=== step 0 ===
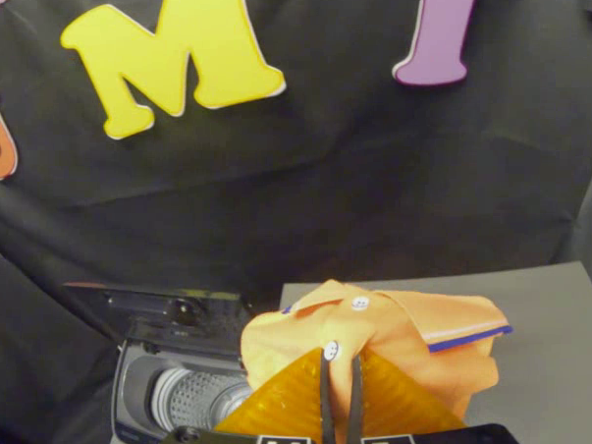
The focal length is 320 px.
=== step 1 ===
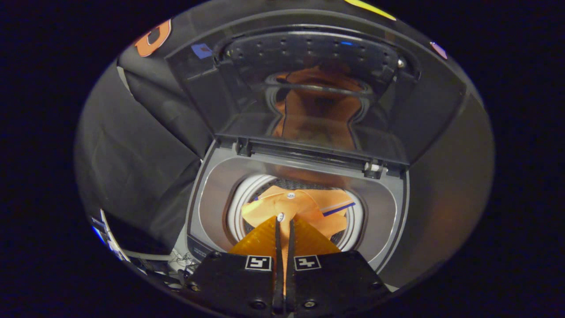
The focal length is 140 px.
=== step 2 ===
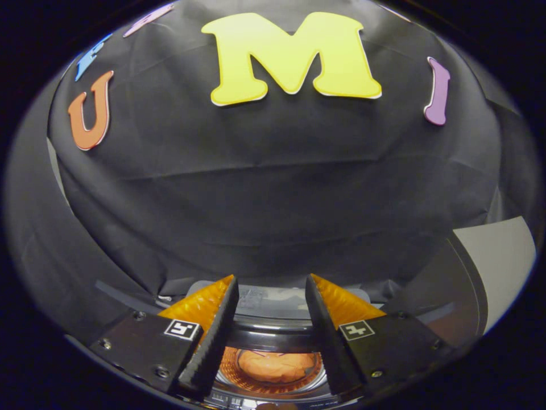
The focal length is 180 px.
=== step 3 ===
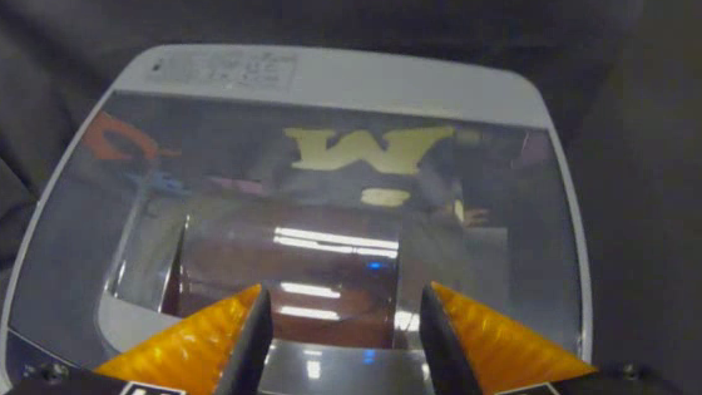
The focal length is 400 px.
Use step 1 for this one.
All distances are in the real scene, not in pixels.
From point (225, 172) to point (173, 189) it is 974mm.
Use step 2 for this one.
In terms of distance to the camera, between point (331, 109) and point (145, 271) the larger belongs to point (145, 271).
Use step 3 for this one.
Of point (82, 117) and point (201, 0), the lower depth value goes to point (201, 0).
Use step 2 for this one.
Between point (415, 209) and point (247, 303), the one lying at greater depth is point (415, 209).
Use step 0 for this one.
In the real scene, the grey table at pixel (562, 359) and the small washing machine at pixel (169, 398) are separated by 707mm, point to point.
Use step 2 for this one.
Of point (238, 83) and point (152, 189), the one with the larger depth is point (152, 189).
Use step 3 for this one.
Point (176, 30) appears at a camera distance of 545mm.
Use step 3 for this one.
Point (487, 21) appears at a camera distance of 527mm.
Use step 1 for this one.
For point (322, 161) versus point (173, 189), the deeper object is point (173, 189).
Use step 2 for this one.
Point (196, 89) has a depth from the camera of 289mm.
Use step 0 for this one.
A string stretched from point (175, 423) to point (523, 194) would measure 967mm.
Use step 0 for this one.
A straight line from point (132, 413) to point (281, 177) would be 661mm long.
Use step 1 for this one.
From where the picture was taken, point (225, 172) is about 250mm away.
